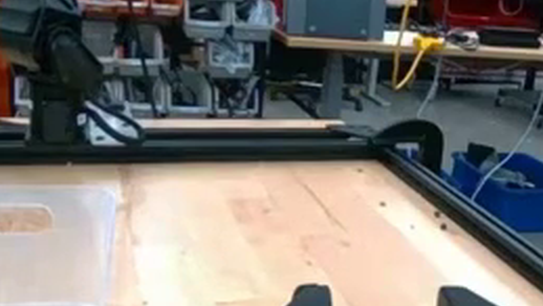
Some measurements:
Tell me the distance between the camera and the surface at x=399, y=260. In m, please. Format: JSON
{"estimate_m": 0.55}
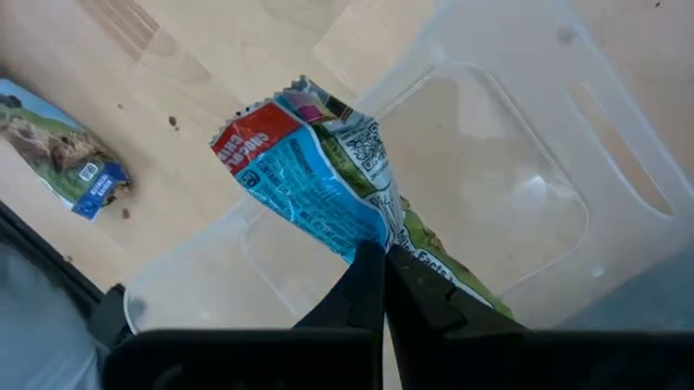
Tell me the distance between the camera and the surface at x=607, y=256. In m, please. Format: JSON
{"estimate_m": 0.18}
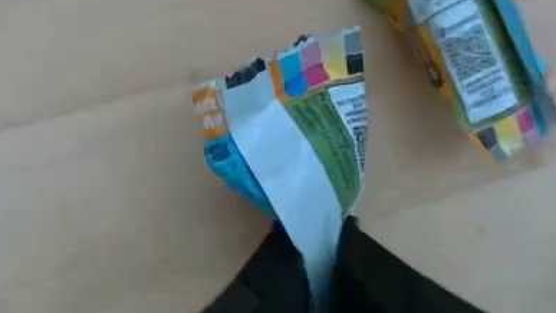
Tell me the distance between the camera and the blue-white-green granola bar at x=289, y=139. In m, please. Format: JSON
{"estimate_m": 0.09}
